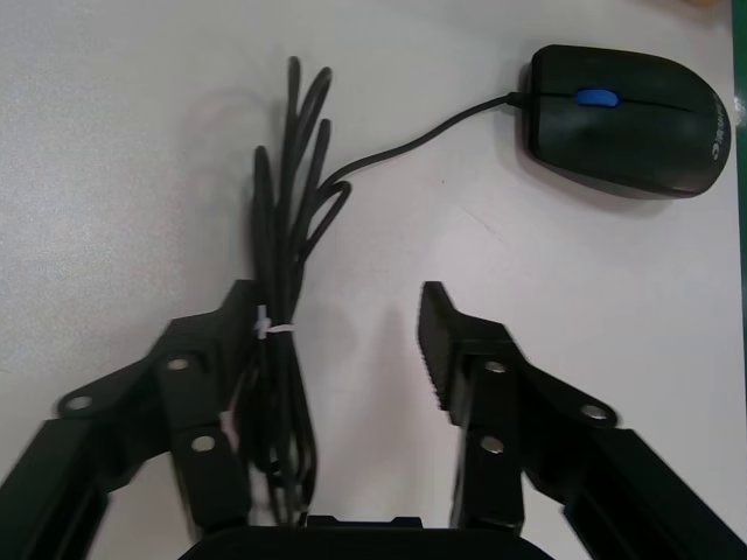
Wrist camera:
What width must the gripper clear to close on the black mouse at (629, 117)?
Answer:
5.5 centimeters
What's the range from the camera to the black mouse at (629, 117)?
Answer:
20.4 centimeters
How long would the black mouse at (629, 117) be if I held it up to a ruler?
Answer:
9.0 centimeters
